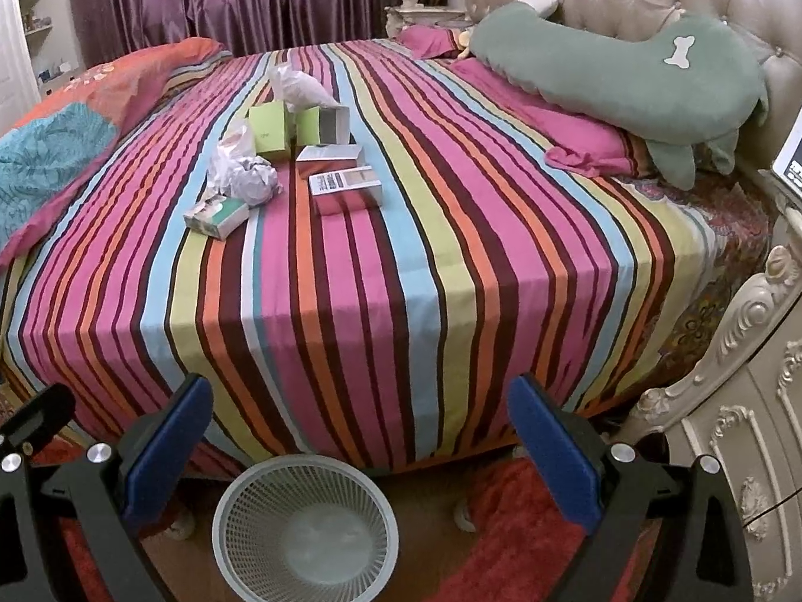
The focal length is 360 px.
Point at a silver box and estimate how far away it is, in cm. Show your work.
Location: (346, 187)
Edges: (312, 196), (381, 185)
Size in the image = √((381 - 312)² + (196 - 185)²) = 70 px
Physical size ≈ 7.8 cm
Distance = focal length × physical size / size in the image = 360 × 7.8 / 70 = 40.1 cm
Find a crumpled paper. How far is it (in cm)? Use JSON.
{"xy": [252, 181], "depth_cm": 40.1}
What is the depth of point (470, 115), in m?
0.631
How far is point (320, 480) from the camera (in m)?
0.490
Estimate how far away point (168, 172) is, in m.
0.543
